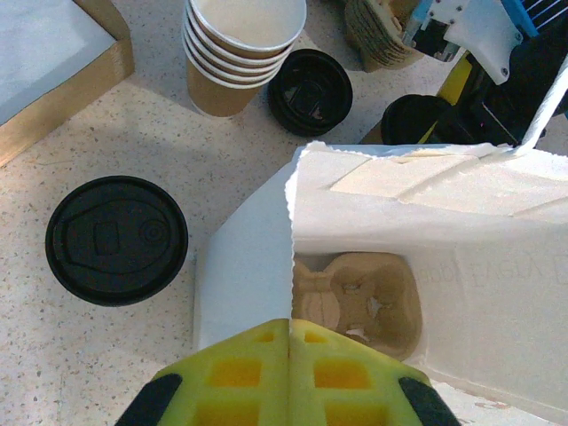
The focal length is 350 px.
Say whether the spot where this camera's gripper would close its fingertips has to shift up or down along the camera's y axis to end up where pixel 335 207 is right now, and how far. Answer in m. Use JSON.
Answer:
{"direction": "up", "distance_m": 0.037}

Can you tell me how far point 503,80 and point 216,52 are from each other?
201mm

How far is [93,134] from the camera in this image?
0.326m

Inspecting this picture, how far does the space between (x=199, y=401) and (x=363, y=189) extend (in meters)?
0.116

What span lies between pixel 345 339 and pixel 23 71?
1.194ft

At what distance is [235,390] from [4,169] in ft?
1.114

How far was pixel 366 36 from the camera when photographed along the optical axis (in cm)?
39.3

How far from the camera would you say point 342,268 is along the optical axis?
0.311 m

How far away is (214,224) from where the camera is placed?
0.347m

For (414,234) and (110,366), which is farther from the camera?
(110,366)

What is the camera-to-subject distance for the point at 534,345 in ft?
0.777

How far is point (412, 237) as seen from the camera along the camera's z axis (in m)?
0.273

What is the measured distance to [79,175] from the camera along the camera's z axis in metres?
0.315

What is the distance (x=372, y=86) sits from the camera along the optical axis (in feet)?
1.478

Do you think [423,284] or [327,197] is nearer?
[327,197]

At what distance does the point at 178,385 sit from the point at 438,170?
0.414 ft

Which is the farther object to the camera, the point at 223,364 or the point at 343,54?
the point at 343,54

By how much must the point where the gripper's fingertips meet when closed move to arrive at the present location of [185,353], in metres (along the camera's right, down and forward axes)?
(-0.092, 0.095, 0.221)

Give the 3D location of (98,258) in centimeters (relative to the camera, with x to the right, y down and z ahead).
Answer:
(-11.6, 2.9, 21.5)

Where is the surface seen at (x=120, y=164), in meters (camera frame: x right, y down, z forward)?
(-0.157, -0.046, 0.329)

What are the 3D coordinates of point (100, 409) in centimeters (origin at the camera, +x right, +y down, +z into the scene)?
(-15.3, 16.4, 28.5)

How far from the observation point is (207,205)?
349mm

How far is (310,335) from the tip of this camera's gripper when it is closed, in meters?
0.014

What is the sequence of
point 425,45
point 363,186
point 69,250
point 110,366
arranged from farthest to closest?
point 110,366, point 425,45, point 69,250, point 363,186

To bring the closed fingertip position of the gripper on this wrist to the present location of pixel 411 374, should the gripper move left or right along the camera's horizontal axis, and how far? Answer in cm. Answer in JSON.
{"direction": "right", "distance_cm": 2.3}

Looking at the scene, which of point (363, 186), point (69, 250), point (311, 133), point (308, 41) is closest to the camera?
point (363, 186)

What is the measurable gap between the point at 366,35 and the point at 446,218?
0.885ft
